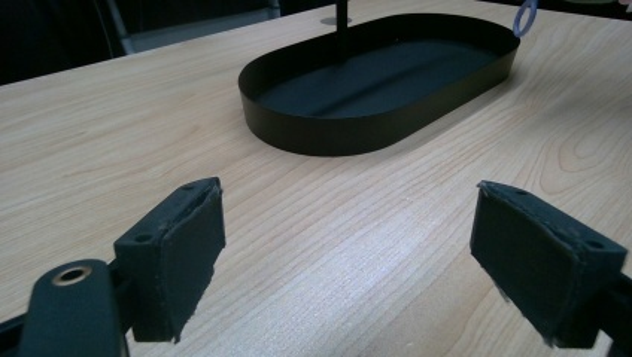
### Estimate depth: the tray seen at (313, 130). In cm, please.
Roughly 21.4 centimeters

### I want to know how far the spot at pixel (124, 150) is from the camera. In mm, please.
Roughly 242 millimeters

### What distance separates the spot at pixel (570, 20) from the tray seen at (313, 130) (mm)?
Roughly 477 millimeters

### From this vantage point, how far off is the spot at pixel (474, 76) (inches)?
Roughly 10.3 inches

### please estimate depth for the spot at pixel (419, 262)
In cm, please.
Roughly 15.6 centimeters

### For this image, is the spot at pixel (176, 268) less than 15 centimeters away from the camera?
Yes

